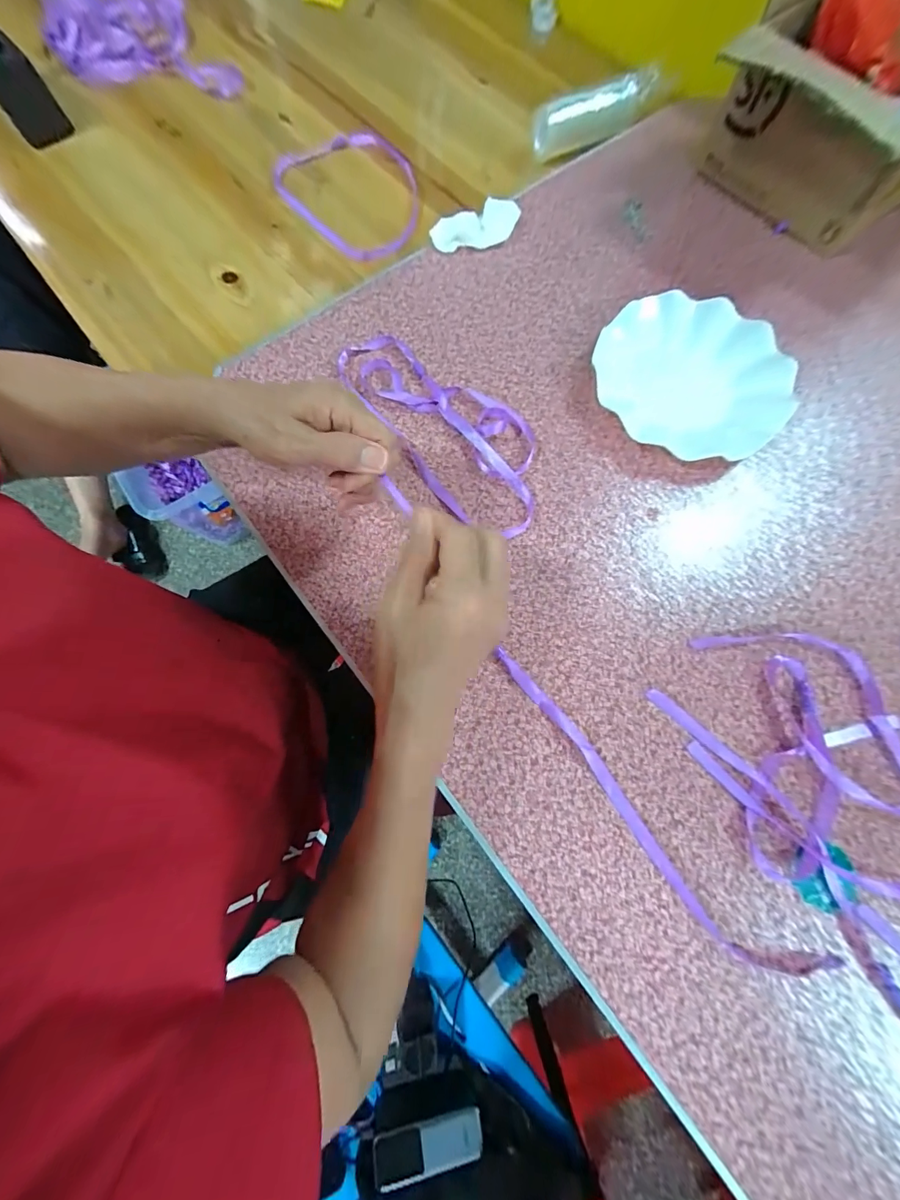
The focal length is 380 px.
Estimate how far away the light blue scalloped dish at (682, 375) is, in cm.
37.1
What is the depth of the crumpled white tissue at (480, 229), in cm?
42.5
